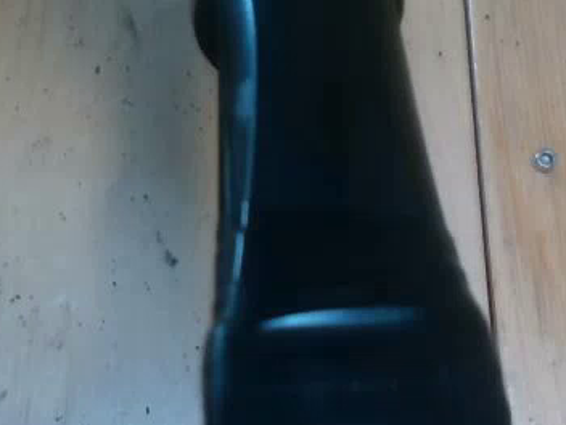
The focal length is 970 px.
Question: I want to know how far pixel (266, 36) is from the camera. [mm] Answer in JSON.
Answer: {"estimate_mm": 109}

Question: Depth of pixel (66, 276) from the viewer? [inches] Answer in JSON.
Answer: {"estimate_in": 9.9}

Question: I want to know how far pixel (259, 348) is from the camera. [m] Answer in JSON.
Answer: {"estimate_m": 0.087}

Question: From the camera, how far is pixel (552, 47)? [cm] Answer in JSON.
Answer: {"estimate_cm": 27.5}

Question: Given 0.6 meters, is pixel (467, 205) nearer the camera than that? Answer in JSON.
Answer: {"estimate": true}

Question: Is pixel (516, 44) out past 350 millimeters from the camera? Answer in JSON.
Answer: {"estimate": false}

